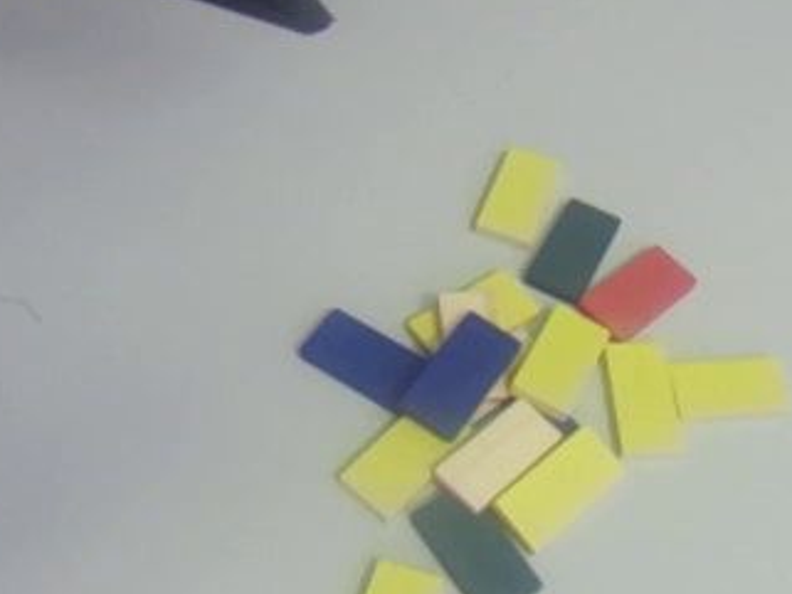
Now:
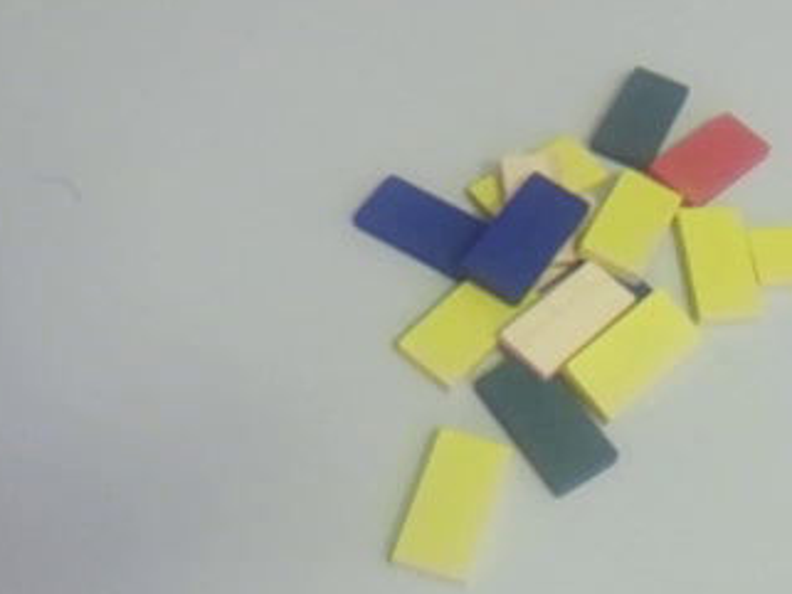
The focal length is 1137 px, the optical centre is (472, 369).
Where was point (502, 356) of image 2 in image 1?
[436, 490]
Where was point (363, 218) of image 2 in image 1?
[308, 350]
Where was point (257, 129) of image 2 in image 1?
[209, 256]
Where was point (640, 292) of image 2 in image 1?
[567, 428]
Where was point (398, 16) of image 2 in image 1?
[345, 141]
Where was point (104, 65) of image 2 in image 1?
[64, 183]
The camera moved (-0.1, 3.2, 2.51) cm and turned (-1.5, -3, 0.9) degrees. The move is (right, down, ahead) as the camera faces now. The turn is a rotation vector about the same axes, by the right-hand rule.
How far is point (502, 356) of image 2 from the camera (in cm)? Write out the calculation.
Match in image 1: (436, 490)
Lens distortion: small
Without the rotation = (436, 490) rotated by (1.5, 3, -0.9) degrees = (497, 460)
Parallax in y = 460 - 356 = 104 px
Pixels from centre = 460 - 369 = 91 px
Depth = (focal length · move down - pixels from centre · move ahead) / parallax = (1137 · 3.2 - 91 · 2.51) / 104 = (3638.4 - 228.41) / 104 = 3409.99 / 104 = 32.8 cm
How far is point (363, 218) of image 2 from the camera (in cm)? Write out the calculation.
Match in image 1: (308, 350)
Lens distortion: small
Without the rotation = (308, 350) rotated by (1.5, 3, -0.9) degrees = (368, 323)
Parallax in y = 323 - 218 = 105 px
Pixels from centre = 323 - 369 = -46 px
Depth = (focal length · move down - pixels from centre · move ahead) / parallax = (1137 · 3.2 - (-46) · 2.51) / 105 = (3638.4 - (-115.46)) / 105 = 3753.86 / 105 = 35.8 cm
